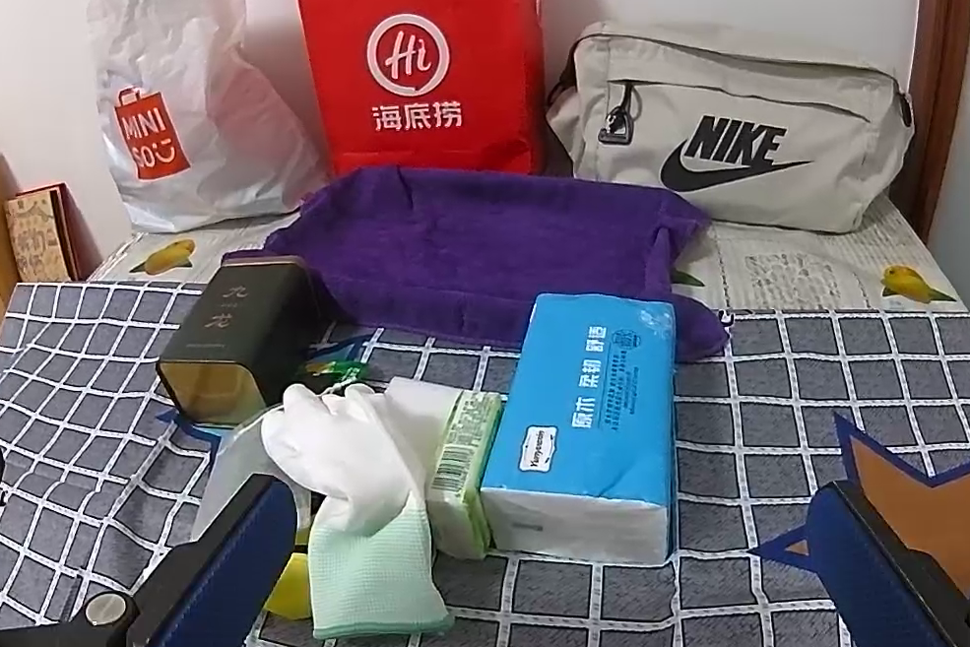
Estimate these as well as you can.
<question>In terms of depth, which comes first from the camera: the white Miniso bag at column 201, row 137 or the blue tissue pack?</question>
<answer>Comparing how far the white Miniso bag at column 201, row 137 and the blue tissue pack are from the camera, the nearer is the blue tissue pack.</answer>
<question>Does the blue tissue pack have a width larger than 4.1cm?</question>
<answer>Yep.</answer>
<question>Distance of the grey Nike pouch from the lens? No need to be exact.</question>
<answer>From where the picture was taken, the grey Nike pouch is about 52cm away.</answer>
